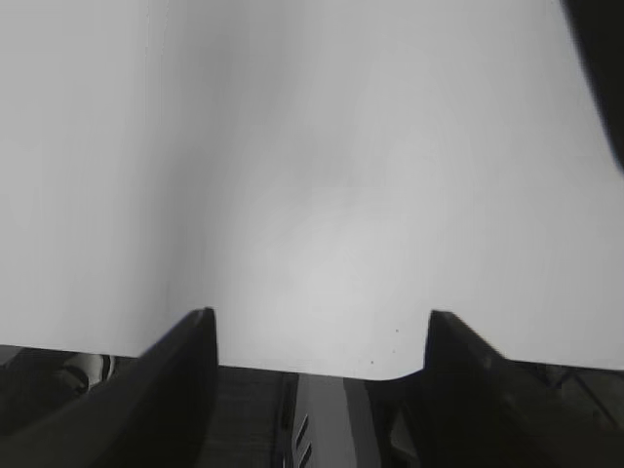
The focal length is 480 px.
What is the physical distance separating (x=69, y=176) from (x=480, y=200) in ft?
0.732

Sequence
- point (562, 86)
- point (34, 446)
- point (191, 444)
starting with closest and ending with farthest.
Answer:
point (34, 446) → point (191, 444) → point (562, 86)

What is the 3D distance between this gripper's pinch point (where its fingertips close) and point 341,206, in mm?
146

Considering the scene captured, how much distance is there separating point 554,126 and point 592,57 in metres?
0.044

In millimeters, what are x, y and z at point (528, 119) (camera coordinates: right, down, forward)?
(110, -52, 248)

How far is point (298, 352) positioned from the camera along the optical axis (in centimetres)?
27.5

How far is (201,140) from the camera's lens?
25.8 cm

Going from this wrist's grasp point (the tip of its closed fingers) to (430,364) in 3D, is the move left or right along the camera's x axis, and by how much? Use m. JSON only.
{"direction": "right", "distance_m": 0.025}

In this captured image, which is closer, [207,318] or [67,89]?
[207,318]

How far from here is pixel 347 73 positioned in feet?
0.815

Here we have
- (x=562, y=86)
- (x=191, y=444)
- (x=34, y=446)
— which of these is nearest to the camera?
(x=34, y=446)

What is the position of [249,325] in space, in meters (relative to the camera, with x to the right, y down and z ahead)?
(-0.038, 0.060, 0.275)

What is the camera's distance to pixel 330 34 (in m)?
0.246

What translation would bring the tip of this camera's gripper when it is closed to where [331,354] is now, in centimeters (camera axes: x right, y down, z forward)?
(0.8, 4.5, 15.5)

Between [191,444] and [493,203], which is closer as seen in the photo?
[191,444]

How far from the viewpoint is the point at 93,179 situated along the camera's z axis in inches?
10.41

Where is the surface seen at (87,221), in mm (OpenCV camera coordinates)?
(-127, 1, 268)

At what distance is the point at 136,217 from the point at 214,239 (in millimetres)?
45

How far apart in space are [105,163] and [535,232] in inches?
9.24

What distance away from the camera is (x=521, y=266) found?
0.852 ft

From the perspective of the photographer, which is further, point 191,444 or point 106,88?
point 106,88

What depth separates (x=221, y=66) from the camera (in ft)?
0.824

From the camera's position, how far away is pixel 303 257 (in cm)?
26.6

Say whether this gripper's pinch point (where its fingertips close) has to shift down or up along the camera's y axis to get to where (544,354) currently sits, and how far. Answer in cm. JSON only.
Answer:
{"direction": "down", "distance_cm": 4.2}

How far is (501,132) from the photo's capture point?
0.249 meters

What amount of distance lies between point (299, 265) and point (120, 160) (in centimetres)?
11.3

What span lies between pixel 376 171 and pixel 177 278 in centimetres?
12.8
